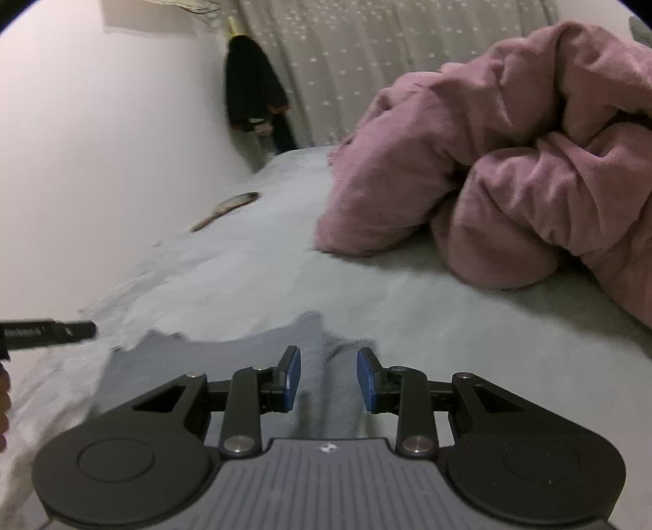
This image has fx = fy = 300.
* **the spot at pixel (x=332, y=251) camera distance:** 39.7 cm
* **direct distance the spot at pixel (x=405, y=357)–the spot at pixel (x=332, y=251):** 21.3 cm
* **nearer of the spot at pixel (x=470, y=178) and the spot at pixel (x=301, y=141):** the spot at pixel (x=470, y=178)
